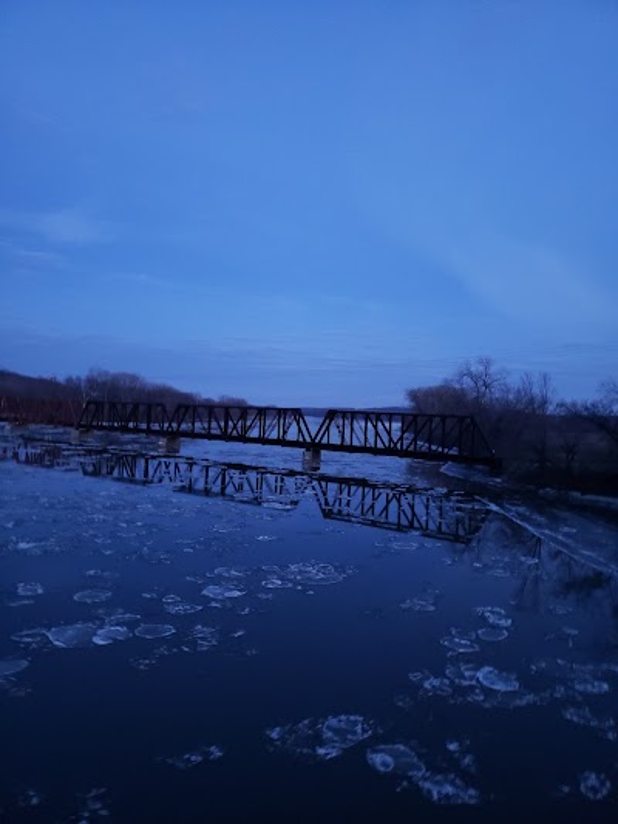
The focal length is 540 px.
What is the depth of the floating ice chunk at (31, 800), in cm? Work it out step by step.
Opposite edges: (17, 799), (42, 799)
Real span ≈ 20.4 cm
Apparent span = 42 − 17 = 25 px
Distance from the camera = focal length × real span ÷ apparent span = 540 × 20.4 ÷ 25 = 440.6 cm
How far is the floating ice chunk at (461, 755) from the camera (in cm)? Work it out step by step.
Opposite edges: (452, 740), (475, 773)
Real span ≈ 38.9 cm
Apparent span = √((475 − 452)² + (773 − 740)²) = 40 px
Distance from the camera = focal length × real span ÷ apparent span = 540 × 38.9 ÷ 40 = 525.1 cm
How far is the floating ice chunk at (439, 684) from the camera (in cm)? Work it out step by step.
Opposite edges: (422, 684), (452, 690)
Real span ≈ 37.1 cm
Apparent span = √((452 − 422)² + (690 − 684)²) = 31 px
Distance from the camera = focal length × real span ÷ apparent span = 540 × 37.1 ÷ 31 = 646.3 cm
